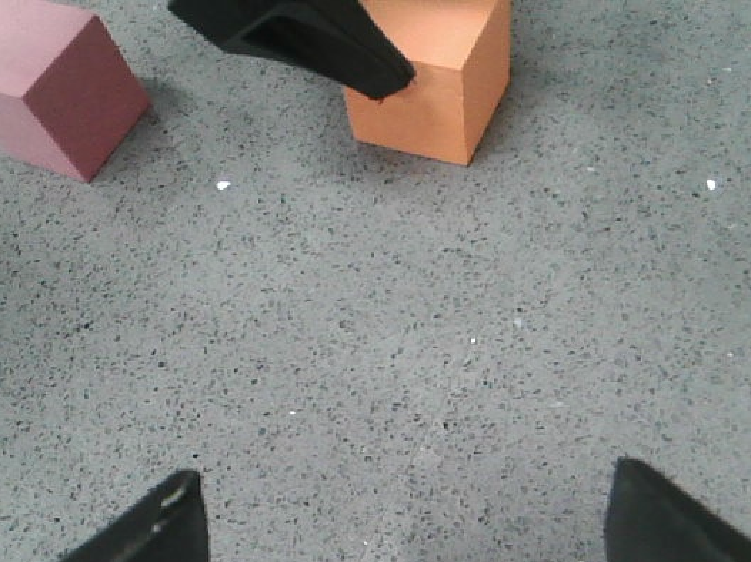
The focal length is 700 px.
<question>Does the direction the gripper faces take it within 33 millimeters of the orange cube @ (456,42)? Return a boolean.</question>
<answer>false</answer>
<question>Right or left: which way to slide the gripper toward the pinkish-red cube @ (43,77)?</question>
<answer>left</answer>
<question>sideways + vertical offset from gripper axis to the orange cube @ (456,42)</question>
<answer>right 17 millimeters, up 79 millimeters</answer>
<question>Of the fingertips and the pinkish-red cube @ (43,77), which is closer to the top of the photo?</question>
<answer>the pinkish-red cube @ (43,77)</answer>
